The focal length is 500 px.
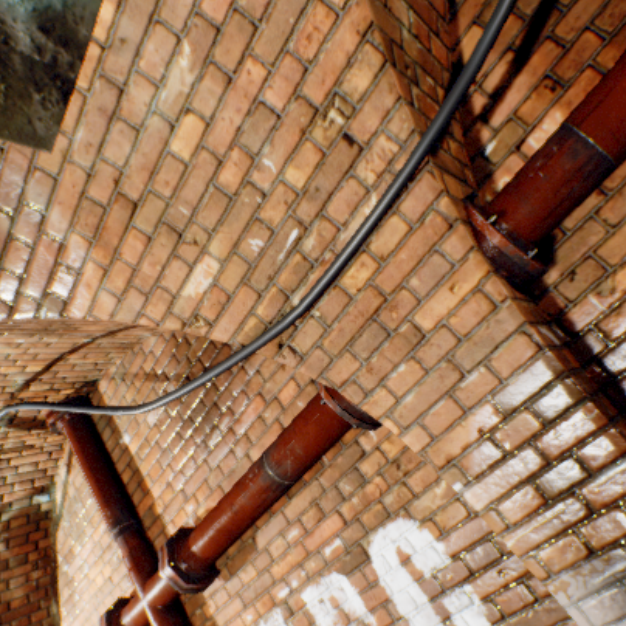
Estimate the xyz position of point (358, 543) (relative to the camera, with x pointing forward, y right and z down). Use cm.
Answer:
(218, 21, 108)

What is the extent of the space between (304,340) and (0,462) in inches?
119

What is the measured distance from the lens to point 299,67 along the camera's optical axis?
164 centimetres

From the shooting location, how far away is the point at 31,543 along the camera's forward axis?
12.9ft

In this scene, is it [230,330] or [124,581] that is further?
[124,581]

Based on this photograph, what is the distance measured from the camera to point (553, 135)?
166 centimetres

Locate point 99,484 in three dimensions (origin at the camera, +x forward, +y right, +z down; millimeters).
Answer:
(3253, -1486, 1200)

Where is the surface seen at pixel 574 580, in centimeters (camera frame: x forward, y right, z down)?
(147, 81, 84)

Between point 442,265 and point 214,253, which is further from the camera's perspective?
point 214,253

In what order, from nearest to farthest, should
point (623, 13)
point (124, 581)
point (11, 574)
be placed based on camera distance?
point (623, 13)
point (124, 581)
point (11, 574)

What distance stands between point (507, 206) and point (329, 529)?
160 centimetres

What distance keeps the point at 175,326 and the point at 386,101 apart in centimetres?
114

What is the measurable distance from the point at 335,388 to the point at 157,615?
6.92ft

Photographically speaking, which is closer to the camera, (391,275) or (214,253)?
(391,275)

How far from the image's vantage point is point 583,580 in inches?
57.3

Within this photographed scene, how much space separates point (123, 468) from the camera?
11.1 ft

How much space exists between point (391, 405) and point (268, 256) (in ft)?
2.32

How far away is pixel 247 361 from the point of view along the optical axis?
2666 mm

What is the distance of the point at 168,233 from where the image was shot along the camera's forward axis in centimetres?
191

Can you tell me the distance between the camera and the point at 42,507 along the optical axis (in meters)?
3.97

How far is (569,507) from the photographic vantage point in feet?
4.88

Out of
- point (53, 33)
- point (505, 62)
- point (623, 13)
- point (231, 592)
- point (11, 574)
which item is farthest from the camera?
point (11, 574)

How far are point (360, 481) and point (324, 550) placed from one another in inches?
17.2
